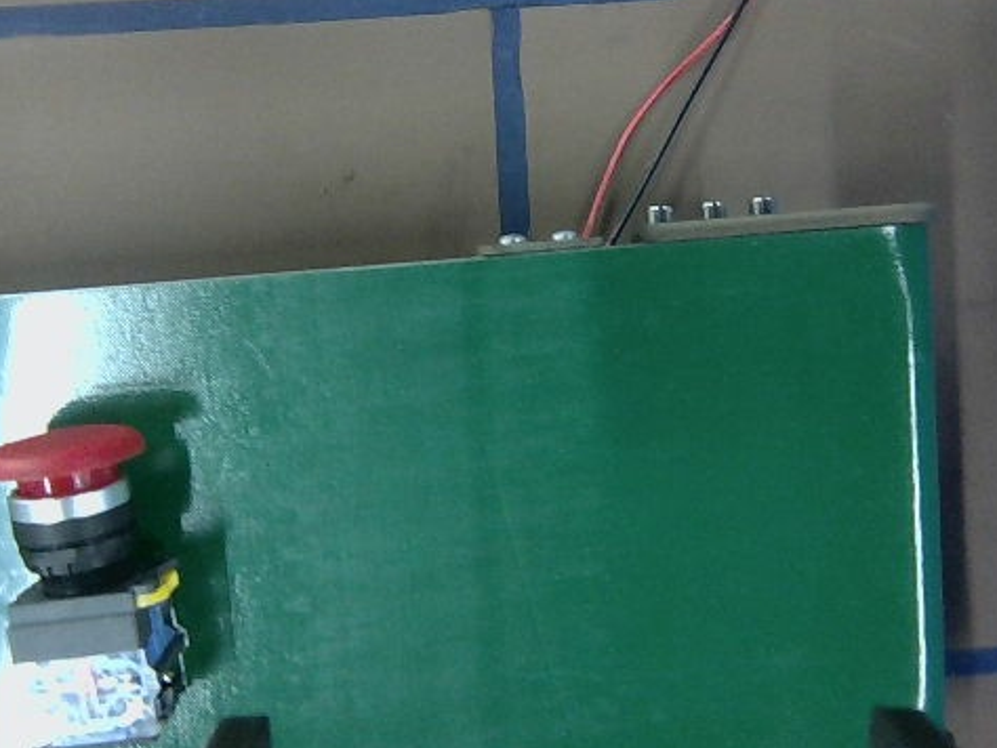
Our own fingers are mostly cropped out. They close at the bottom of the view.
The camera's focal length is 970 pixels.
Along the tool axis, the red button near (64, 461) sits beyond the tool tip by 0.087 m.
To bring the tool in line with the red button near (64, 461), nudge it left.
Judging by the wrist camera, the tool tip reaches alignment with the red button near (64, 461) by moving up.
